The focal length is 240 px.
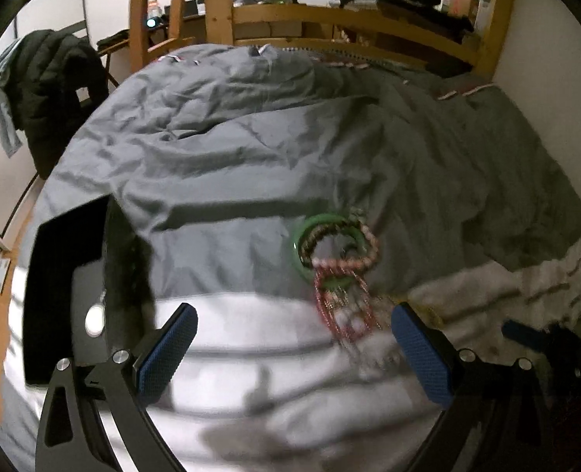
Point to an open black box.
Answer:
[65, 274]

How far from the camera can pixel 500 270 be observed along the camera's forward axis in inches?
7.42

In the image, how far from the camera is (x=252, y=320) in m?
0.17

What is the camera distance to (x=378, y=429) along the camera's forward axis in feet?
0.43

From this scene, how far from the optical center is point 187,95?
30.6cm

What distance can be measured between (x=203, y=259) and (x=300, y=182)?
0.398 feet

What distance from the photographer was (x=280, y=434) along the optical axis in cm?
12.4

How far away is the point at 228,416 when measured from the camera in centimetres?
13.0

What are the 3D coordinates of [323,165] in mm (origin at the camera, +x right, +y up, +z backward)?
(39, 85, -279)

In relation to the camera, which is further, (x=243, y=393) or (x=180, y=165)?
(x=180, y=165)

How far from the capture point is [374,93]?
42.2 centimetres

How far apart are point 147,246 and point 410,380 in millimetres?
285

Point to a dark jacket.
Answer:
(52, 95)

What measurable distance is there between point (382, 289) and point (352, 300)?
3.1 centimetres

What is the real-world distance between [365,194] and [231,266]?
0.539ft

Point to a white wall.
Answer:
(550, 98)

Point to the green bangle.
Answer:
(300, 237)

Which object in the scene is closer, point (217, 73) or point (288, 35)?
point (217, 73)

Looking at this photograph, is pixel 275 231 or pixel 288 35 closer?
pixel 275 231

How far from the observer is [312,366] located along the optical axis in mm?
161

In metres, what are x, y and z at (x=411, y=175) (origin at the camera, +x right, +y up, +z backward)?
(0.164, 0.083, -0.290)
